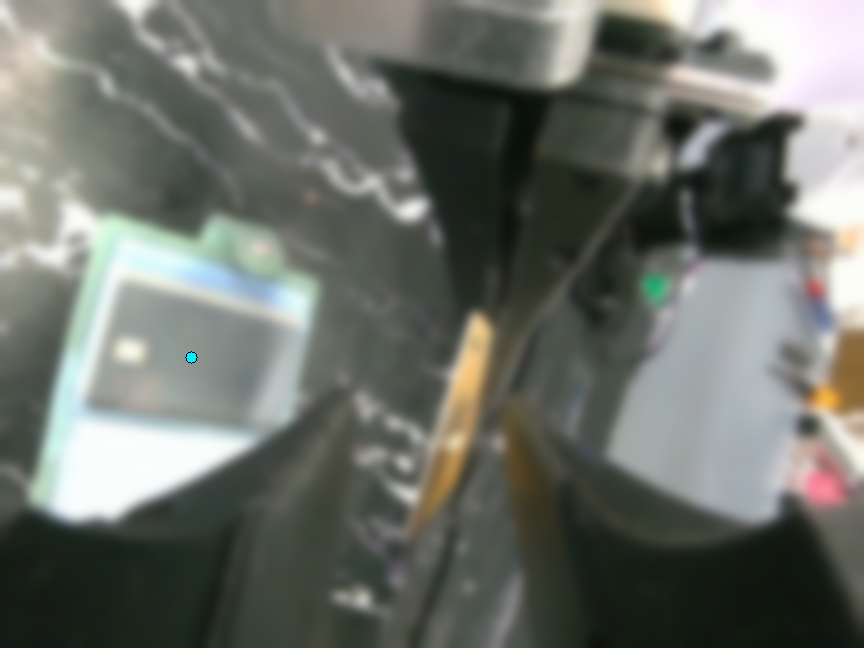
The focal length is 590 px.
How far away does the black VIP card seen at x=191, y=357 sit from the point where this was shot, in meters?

0.254

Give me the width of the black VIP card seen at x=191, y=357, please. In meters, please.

0.053

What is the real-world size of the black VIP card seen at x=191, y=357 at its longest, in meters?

0.084

